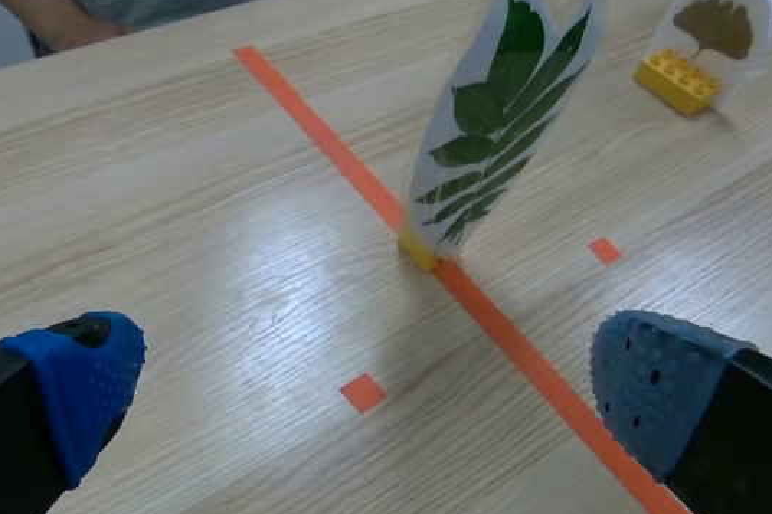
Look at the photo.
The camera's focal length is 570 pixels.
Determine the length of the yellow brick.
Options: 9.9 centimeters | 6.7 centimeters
6.7 centimeters
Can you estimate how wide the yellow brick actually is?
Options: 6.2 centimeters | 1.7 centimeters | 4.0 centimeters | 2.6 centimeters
4.0 centimeters
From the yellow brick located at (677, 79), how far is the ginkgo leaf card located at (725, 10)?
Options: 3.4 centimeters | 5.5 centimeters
5.5 centimeters
